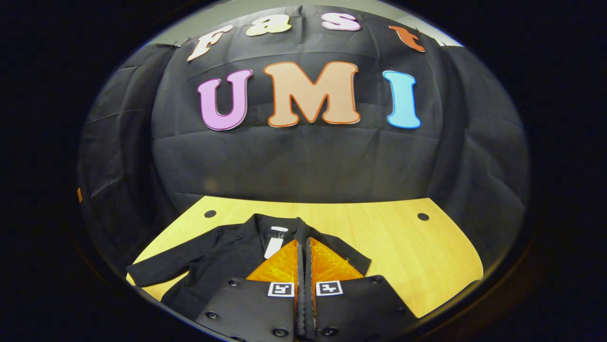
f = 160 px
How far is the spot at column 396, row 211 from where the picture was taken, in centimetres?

~52.4 centimetres

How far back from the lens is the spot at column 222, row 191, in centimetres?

~71.8 centimetres

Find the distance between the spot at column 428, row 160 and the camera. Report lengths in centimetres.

~53.5 centimetres

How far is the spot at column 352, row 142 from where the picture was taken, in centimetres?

~56.5 centimetres

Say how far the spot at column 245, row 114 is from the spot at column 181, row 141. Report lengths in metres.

~0.388 metres

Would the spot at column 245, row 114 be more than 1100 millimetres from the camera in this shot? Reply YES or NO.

NO

